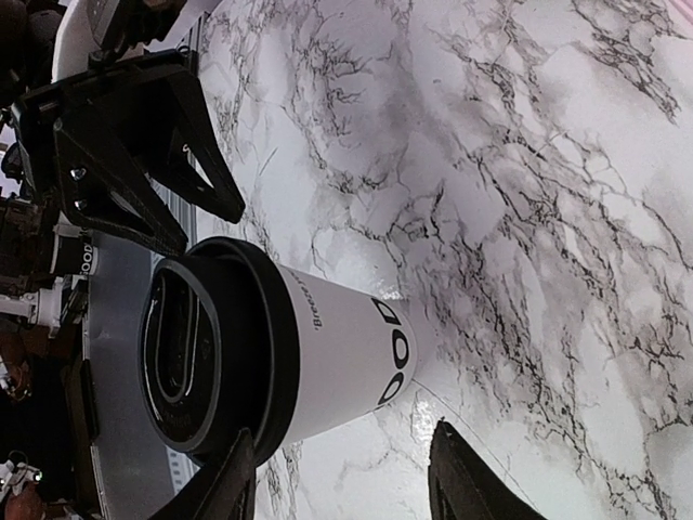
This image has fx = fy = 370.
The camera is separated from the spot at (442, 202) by 20 centimeters.
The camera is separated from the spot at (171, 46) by 61 centimeters.
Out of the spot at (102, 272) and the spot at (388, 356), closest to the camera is the spot at (388, 356).
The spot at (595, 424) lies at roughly 13 centimeters from the camera.
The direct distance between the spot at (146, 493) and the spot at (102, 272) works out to 42 centimeters.
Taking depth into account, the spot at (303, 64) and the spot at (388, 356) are 27 centimeters apart.
